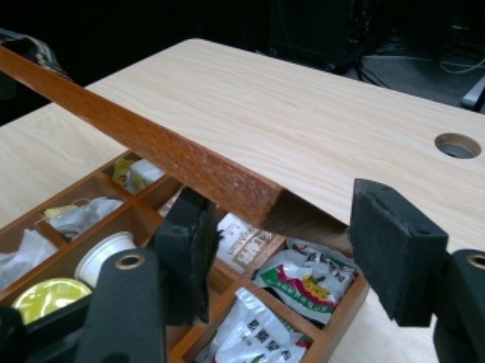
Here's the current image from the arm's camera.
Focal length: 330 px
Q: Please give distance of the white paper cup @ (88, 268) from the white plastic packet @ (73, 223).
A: Approximately 1.8 in
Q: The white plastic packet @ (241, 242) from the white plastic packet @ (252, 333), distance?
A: Approximately 2.8 in
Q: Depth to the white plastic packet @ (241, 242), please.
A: Approximately 10.1 in
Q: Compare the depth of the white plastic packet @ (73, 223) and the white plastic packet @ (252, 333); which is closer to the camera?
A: The white plastic packet @ (252, 333)
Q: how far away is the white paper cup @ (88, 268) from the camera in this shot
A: Approximately 9.8 in
